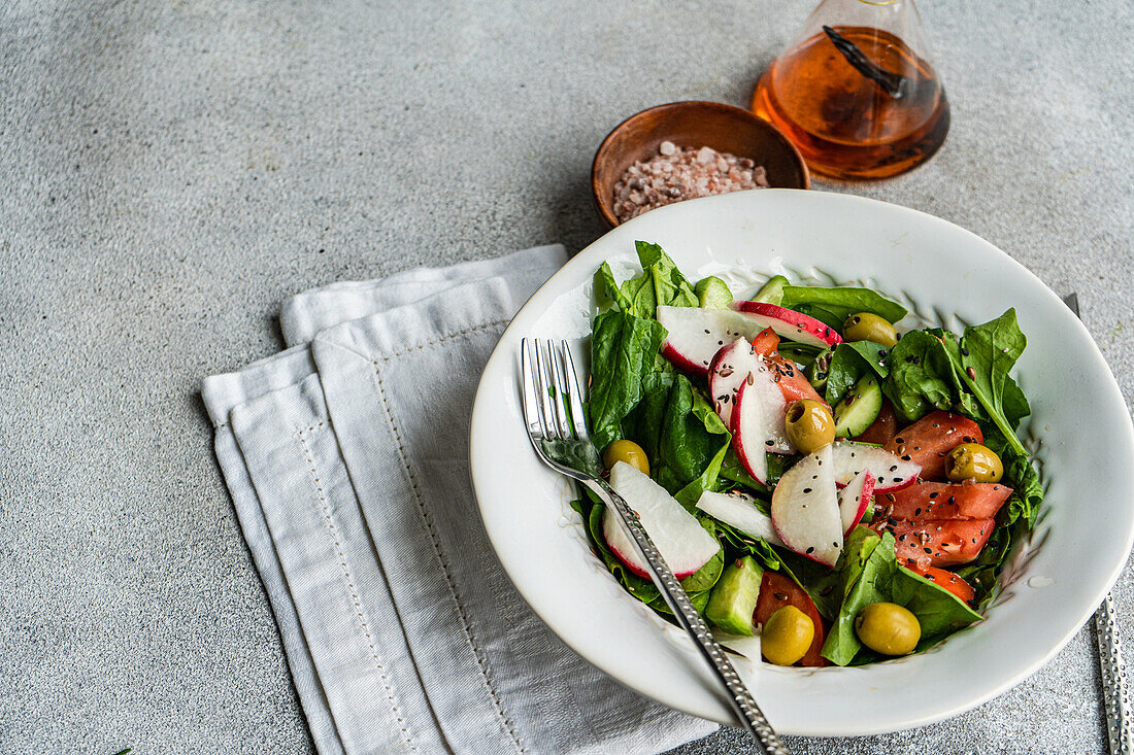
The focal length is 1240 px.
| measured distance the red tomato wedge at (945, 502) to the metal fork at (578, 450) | 0.137 m |
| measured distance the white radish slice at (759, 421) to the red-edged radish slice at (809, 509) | 0.039 m |
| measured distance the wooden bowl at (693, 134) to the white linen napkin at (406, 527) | 0.248 m |
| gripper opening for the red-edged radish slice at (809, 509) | 0.024 m |
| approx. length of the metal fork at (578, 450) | 0.180 m |
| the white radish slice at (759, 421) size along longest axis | 0.044 m |
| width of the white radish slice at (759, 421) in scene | 0.020 m |
